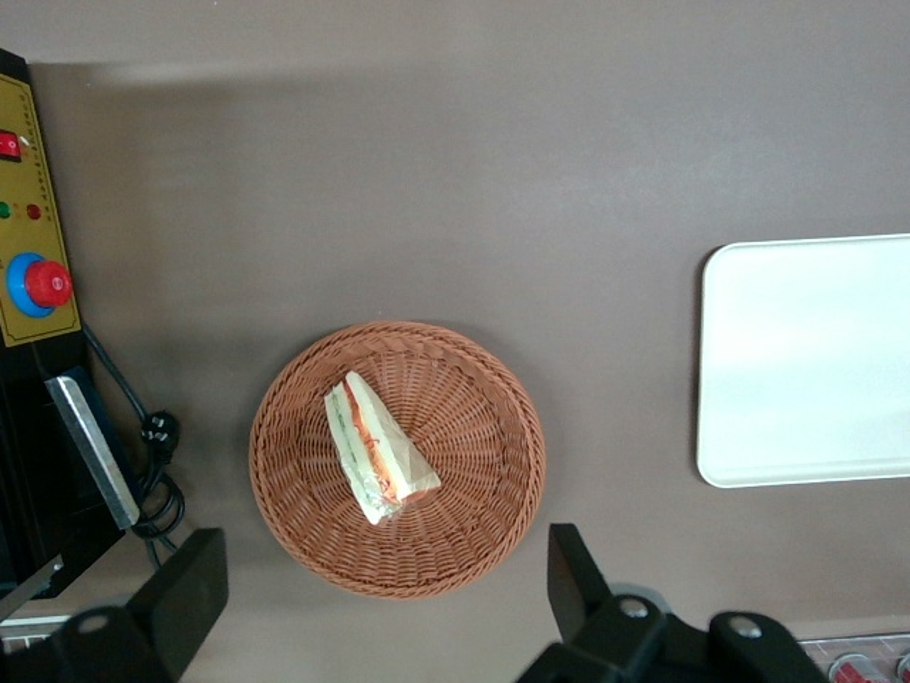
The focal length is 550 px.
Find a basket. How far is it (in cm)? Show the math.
Pixel: (469, 427)
Opposite edges: (249, 460), (545, 460)
Span in pixels = 545 - 249 = 296 px
True span ~ 29.1 cm
Distance = focal length * true span / span in pixels = 550 * 29.1 / 296 = 54.1 cm
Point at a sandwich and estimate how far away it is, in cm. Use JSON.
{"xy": [377, 448], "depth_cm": 49.8}
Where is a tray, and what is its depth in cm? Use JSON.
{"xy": [811, 370], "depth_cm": 58.4}
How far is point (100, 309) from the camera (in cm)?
56.6
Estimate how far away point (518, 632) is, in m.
0.647
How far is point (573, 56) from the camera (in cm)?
52.4
